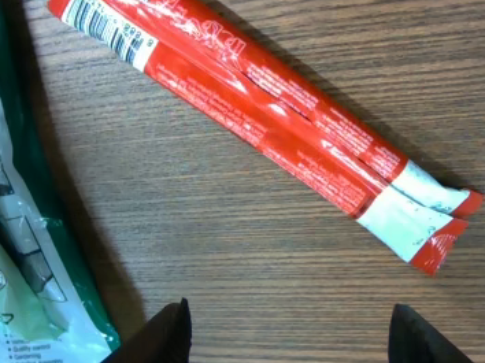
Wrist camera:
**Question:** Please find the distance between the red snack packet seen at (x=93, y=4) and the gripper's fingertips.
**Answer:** 11.0 centimetres

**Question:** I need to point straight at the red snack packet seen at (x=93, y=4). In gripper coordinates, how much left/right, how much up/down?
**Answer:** left: 6.0 centimetres, up: 5.9 centimetres

